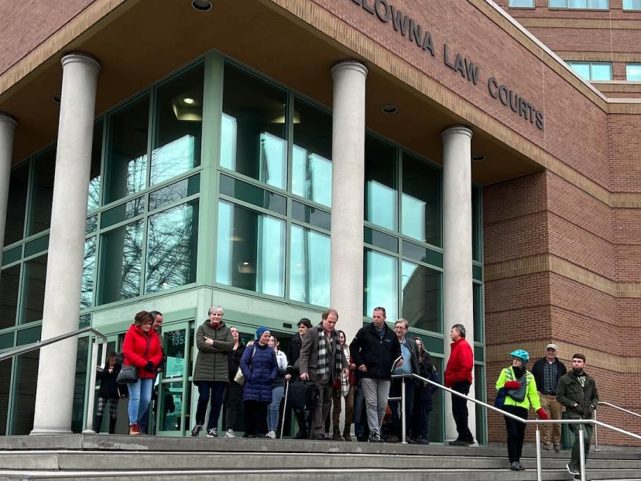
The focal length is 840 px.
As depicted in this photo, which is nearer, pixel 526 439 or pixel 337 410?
pixel 337 410

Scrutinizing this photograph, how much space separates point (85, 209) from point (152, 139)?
6.94ft

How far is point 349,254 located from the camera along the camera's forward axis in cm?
1405

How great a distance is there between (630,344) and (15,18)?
53.1ft

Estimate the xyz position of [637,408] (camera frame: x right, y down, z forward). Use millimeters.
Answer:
(7966, 4221, 21054)

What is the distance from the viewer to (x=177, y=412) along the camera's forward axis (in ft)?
44.6

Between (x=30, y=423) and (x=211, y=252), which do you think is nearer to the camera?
(x=211, y=252)

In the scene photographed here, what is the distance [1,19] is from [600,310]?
593 inches

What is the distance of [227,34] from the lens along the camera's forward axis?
14308 millimetres

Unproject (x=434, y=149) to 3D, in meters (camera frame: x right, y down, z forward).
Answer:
(2.58, -2.05, 19.08)

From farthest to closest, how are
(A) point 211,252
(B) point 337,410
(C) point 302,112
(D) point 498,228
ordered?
(D) point 498,228 > (C) point 302,112 > (A) point 211,252 > (B) point 337,410

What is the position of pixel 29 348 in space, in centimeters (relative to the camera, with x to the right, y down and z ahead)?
(-280, 103, 818)

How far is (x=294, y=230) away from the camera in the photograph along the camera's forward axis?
15.6 m

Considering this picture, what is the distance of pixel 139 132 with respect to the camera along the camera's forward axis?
16383 mm

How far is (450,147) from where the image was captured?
17.7m

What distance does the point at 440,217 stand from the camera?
64.6 feet

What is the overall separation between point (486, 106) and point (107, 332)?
9.07 meters

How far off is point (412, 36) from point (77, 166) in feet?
21.8

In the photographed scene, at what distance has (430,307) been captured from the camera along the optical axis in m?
18.8

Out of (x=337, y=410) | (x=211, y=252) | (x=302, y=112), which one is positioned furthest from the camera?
(x=302, y=112)

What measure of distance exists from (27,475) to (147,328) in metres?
4.29

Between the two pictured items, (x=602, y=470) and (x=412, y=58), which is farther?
(x=412, y=58)

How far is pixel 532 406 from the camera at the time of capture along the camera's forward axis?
11.2 metres
